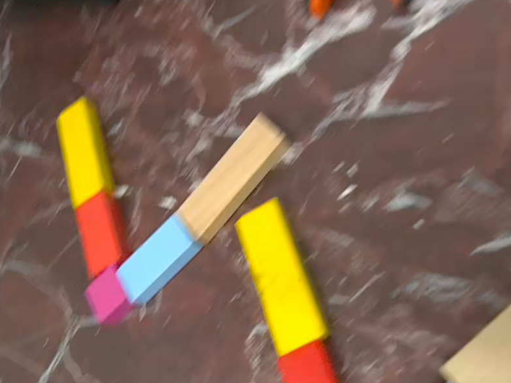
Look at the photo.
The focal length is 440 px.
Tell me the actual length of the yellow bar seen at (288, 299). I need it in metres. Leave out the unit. 0.09
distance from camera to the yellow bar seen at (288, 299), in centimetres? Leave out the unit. 27
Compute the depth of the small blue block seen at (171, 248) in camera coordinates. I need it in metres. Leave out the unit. 0.31
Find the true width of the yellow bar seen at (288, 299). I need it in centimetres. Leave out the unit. 3
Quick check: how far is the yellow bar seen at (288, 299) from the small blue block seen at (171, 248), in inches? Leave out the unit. 4
